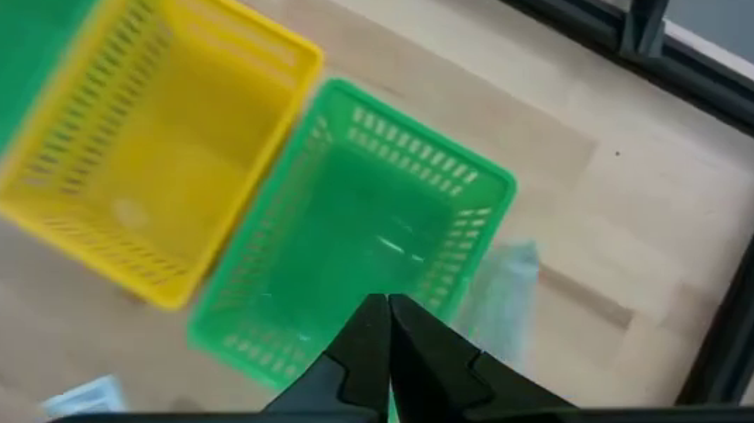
The green basket seen at (379,210) is at a depth of 0.289 metres.
The width of the green basket seen at (379,210) is 0.119 metres.
